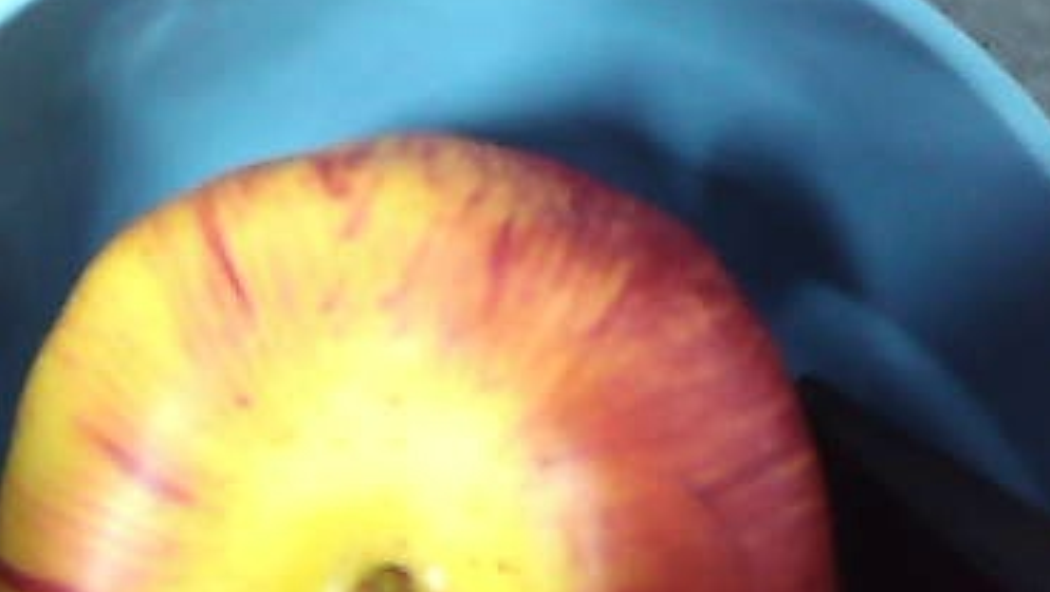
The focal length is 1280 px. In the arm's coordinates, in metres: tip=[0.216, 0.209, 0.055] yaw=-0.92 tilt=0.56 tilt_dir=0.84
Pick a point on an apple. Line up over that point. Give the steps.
Apple: at (402, 490)
Going straight down, the gripper lands at: (394, 423)
Error right in the image ≈ 0.003 m
Error up in the image ≈ -0.003 m
Image right, in the arm's axes = (cos(yaw), sin(yaw)) = (cos(-0.92), sin(-0.92)) = (0.606, -0.796)
Image up, in the arm's axes = (-sin(yaw), cos(yaw)) = (0.796, 0.606)
Move = error right * image right + error up * image up = 0.003 * (0.606, -0.796) + (-0.003) * (0.796, 0.606) = (-0.001, -0.004) m
Goal = tip + move = (0.216, 0.209) + (-0.001, -0.004) = (0.215, 0.205) m
Length of the move = sqrt((-0.001)^2 + (-0.004)^2) = 0.004 m
Lined up already (within 0.02 m)? 0.004 < 0.02, so yes
